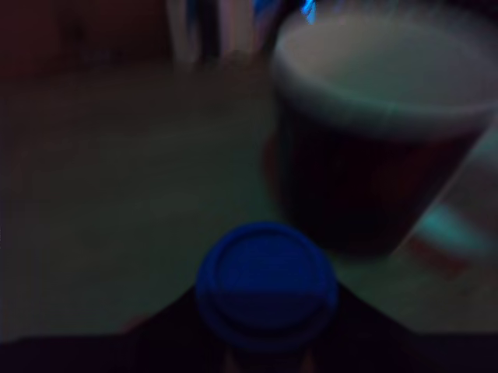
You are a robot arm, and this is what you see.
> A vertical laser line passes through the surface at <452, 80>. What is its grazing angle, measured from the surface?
15°.
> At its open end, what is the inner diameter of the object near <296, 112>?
7.6 centimeters.
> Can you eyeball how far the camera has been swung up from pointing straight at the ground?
42°.
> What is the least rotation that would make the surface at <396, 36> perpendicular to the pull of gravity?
78°.
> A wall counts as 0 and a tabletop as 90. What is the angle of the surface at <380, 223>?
2°.
